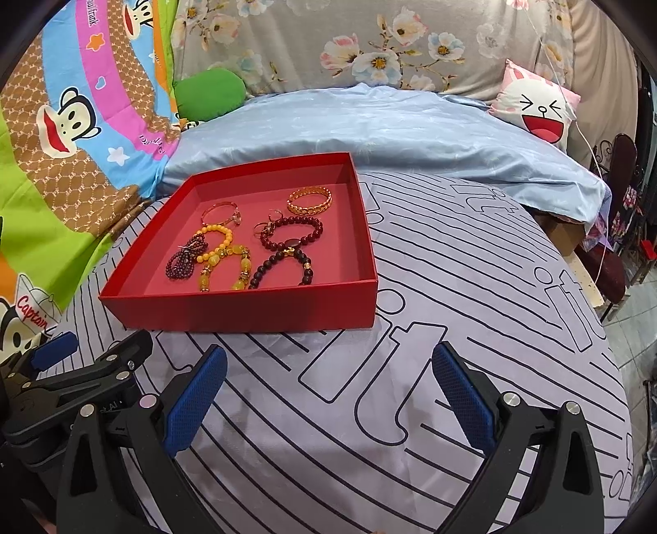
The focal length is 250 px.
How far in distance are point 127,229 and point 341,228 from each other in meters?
0.378

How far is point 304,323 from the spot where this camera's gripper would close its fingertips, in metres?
0.048

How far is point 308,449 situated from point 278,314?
0.090 m

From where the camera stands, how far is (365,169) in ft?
1.433

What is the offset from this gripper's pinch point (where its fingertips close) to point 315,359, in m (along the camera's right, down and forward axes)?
(-0.011, 0.020, 0.038)

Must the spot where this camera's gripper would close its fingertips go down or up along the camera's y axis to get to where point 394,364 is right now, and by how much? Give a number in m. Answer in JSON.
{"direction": "down", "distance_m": 0.023}

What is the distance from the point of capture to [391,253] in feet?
0.770

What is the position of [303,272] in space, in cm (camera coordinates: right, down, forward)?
(-2.4, -0.3, 22.5)

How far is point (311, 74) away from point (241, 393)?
48.53 inches

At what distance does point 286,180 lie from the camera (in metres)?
0.335

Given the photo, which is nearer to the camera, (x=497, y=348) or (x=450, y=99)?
(x=497, y=348)

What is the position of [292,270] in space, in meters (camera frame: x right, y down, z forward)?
(-0.033, -0.005, 0.228)

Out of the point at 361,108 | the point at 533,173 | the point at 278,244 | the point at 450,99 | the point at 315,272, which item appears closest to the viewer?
the point at 315,272

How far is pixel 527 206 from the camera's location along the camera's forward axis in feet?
1.305

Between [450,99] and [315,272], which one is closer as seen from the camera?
[315,272]

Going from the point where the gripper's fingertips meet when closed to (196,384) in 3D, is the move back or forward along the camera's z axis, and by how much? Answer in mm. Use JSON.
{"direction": "back", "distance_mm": 55}

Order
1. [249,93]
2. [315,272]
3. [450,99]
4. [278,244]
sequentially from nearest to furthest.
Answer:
[315,272], [278,244], [450,99], [249,93]

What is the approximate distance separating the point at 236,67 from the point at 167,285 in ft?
3.857

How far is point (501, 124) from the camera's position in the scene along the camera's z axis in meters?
0.628

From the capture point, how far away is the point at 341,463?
0.387ft

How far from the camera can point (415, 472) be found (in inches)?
4.26

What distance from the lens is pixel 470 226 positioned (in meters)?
0.257

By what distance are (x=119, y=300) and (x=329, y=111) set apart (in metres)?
0.679

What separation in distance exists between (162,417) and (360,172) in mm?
465

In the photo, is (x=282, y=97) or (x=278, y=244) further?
(x=282, y=97)

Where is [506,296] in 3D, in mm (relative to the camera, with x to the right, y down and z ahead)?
(155, 18, 185)

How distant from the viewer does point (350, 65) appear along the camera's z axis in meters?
0.841
